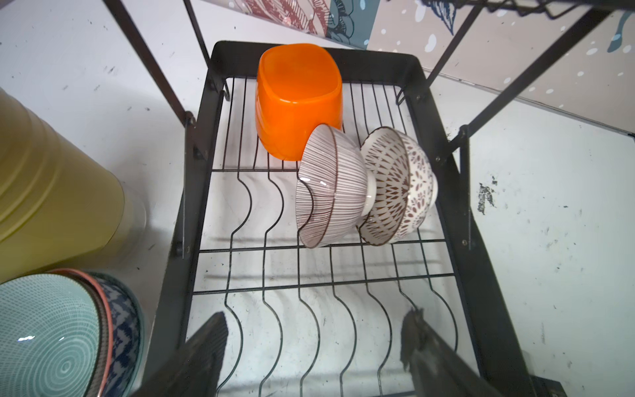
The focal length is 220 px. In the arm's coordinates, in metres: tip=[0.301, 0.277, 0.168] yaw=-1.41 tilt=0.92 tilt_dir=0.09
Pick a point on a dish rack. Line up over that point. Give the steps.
Dish rack: at (316, 306)
Where the gripper would land: (299, 316)
Offset right in the image ≈ 0.017 m
Offset up in the image ≈ 0.008 m
Image right, in the arm's axes = (cos(yaw), sin(yaw)) = (cos(-1.41), sin(-1.41)) = (0.160, -0.987)
Image up, in the arm's axes = (-sin(yaw), cos(yaw)) = (0.987, 0.160)
Move = offset right * image right + offset up * image up = 0.017 * (0.160, -0.987) + 0.008 * (0.987, 0.160) = (0.011, -0.015) m
Target = tip + move = (0.301, 0.277) + (0.011, -0.015) = (0.312, 0.262) m
Length of the move = sqrt(0.011^2 + (-0.015)^2) = 0.019 m
Lined up before moving (within 0.02 m)? 0.019 < 0.02, so yes
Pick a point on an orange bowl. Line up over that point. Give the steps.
Orange bowl: at (298, 90)
Where the gripper would land: (299, 316)
Offset right in the image ≈ -0.010 m
Offset up in the image ≈ 0.192 m
Image right, in the arm's axes = (cos(yaw), sin(yaw)) = (cos(-1.41), sin(-1.41)) = (0.160, -0.987)
Image up, in the arm's axes = (-sin(yaw), cos(yaw)) = (0.987, 0.160)
Move = offset right * image right + offset up * image up = -0.010 * (0.160, -0.987) + 0.192 * (0.987, 0.160) = (0.188, 0.041) m
Target = tip + move = (0.301, 0.277) + (0.188, 0.041) = (0.489, 0.318) m
Length of the move = sqrt(0.188^2 + 0.041^2) = 0.192 m
Lined up before moving (within 0.02 m)? 0.192 >= 0.02, so no
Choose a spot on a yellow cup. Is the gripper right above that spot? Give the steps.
Yellow cup: at (69, 212)
Where the gripper would land: (299, 316)
Offset right in the image ≈ -0.174 m
Offset up in the image ≈ 0.066 m
Image right, in the arm's axes = (cos(yaw), sin(yaw)) = (cos(-1.41), sin(-1.41)) = (0.160, -0.987)
Image up, in the arm's axes = (-sin(yaw), cos(yaw)) = (0.987, 0.160)
Move = offset right * image right + offset up * image up = -0.174 * (0.160, -0.987) + 0.066 * (0.987, 0.160) = (0.037, 0.182) m
Target = tip + move = (0.301, 0.277) + (0.037, 0.182) = (0.338, 0.459) m
Length of the move = sqrt(0.037^2 + 0.182^2) = 0.186 m
Lined up (within 0.02 m)? 0.186 >= 0.02, so no
